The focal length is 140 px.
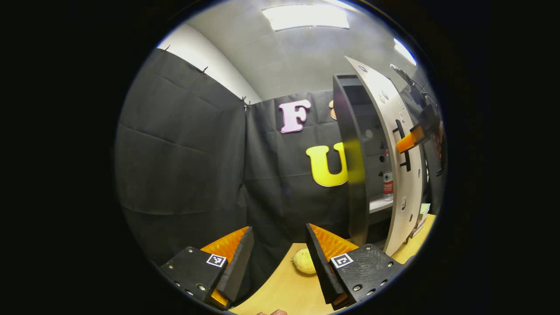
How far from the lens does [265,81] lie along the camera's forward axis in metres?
2.505

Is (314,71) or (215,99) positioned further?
(314,71)

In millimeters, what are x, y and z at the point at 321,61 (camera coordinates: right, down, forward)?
(772, -2008, 1825)

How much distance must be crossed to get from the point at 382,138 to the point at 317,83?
2.466 meters

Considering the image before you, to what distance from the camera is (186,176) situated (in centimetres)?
69.8

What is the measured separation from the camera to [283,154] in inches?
42.09

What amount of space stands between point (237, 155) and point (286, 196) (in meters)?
0.573

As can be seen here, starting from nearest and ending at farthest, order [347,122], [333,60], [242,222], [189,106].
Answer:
[347,122], [189,106], [242,222], [333,60]

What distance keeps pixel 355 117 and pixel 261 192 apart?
881 millimetres

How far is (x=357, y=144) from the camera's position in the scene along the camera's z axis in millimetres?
454

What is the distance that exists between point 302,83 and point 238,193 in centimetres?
269.9

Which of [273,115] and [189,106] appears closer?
[189,106]

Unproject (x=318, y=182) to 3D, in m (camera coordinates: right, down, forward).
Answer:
(0.270, 0.174, 0.900)

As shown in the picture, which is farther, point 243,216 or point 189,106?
point 243,216

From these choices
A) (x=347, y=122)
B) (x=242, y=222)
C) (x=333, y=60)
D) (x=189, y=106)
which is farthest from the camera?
(x=333, y=60)

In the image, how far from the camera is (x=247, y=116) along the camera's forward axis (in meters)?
1.366

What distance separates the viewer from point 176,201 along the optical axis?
1.915 ft

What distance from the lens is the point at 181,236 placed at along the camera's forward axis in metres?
0.520

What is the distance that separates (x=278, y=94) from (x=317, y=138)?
2489mm

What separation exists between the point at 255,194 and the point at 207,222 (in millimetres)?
460

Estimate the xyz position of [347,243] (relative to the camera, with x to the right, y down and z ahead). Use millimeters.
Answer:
(63, 88, 93)

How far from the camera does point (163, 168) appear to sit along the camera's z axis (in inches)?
22.12

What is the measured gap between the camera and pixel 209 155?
0.906 metres
